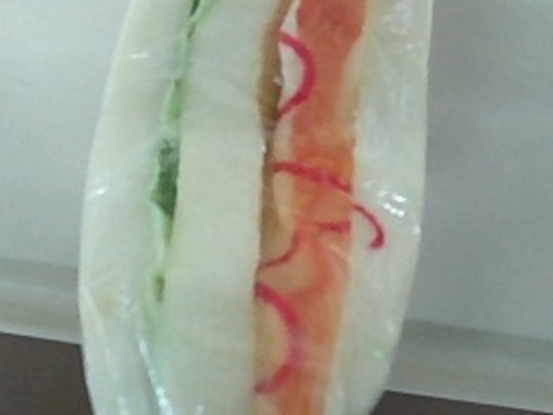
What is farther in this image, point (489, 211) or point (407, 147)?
point (489, 211)

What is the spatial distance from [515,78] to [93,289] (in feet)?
0.466

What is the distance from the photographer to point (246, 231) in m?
0.112

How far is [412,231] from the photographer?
4.57 inches

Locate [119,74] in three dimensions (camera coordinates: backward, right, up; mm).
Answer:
(-124, -23, 20)

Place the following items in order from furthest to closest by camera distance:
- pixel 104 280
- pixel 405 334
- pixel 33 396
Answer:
pixel 33 396, pixel 405 334, pixel 104 280

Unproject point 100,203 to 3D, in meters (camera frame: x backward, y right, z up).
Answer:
(-0.117, -0.024, 0.001)

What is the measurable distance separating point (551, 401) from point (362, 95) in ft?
0.587

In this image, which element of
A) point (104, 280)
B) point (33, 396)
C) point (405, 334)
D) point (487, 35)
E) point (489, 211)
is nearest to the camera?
point (104, 280)

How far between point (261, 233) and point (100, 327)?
0.080ft

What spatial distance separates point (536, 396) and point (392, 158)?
17.3 cm

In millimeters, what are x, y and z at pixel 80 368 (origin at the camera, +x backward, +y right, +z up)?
(-272, -62, -50)

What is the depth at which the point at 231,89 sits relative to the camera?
0.119 m

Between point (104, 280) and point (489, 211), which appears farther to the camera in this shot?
point (489, 211)

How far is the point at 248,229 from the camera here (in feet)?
0.369

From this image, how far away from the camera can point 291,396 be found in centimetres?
10.9

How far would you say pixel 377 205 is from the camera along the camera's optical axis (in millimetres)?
116

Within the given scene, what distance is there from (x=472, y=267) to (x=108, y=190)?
0.498 ft

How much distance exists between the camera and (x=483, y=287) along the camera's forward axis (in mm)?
247

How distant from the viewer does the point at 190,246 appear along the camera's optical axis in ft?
0.366

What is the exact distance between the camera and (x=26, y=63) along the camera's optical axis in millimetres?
227

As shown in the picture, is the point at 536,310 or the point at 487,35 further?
the point at 536,310

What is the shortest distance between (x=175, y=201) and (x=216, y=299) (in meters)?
0.015
